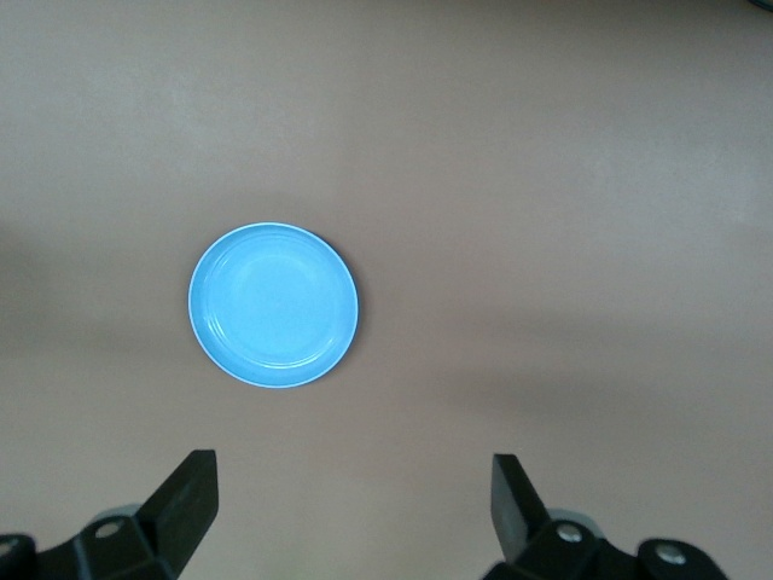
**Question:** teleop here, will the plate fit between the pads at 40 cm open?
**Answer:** yep

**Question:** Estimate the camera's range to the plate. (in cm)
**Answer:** 55.6 cm

